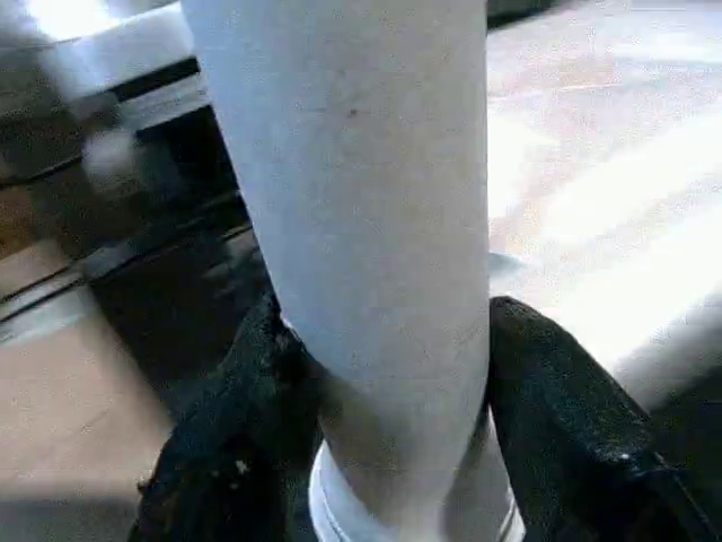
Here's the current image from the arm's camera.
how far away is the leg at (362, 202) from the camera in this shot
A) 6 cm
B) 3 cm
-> A
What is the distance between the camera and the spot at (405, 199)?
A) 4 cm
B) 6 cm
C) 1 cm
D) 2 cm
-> B
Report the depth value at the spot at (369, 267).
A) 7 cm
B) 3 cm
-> A
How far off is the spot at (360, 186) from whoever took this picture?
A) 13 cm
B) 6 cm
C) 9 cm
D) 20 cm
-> B
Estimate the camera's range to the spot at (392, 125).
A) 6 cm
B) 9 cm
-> A
